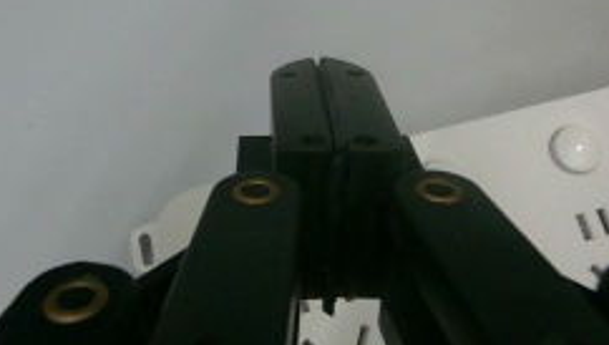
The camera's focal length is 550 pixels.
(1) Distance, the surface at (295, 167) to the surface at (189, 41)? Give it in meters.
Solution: approx. 0.147 m
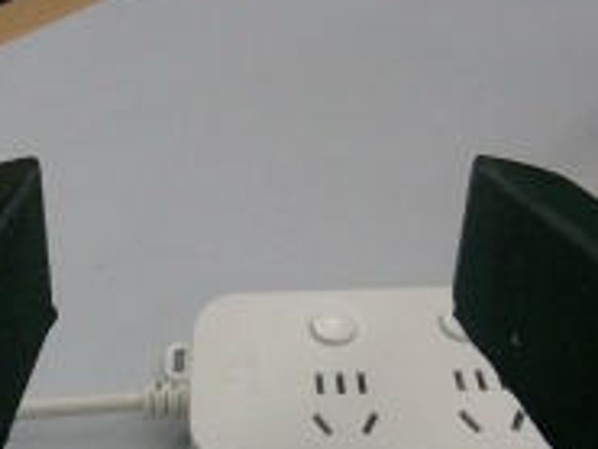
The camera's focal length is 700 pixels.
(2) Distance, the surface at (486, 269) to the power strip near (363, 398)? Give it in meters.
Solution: approx. 0.118 m
